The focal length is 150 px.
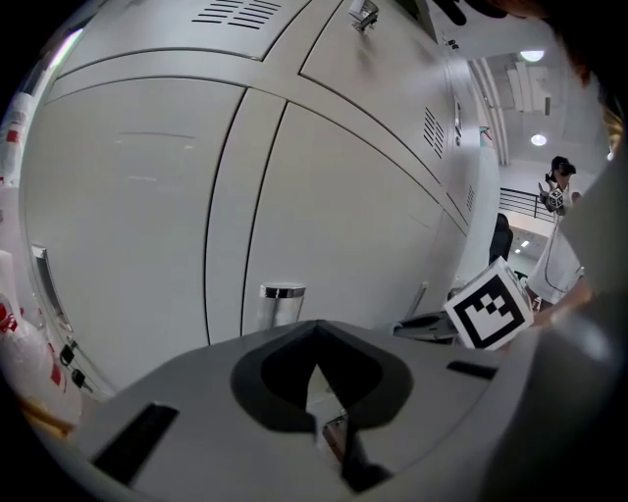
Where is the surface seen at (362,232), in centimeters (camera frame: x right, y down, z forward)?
(4.8, -1.8, 14.6)

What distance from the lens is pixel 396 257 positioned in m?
0.19

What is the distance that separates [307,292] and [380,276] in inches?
3.99

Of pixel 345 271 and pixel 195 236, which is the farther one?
pixel 345 271

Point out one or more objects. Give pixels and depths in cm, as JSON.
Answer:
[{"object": "door", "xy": [334, 225], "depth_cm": 12.9}, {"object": "handle", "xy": [281, 299], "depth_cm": 12.8}]

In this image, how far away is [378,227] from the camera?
153 mm

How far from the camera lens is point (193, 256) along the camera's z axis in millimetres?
87

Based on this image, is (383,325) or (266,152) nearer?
(266,152)

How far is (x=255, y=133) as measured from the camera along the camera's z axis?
0.08 m

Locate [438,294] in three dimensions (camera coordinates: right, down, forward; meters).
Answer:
(0.350, 0.126, 0.343)

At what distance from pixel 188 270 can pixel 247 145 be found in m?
0.10

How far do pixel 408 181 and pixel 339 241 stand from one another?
122mm

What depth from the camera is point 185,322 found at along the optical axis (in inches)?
3.73

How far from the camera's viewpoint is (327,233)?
0.13 metres

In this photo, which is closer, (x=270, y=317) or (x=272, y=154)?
(x=272, y=154)

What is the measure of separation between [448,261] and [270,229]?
0.43 meters

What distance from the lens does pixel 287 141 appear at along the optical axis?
0.09 metres

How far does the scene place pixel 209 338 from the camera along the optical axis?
108 millimetres
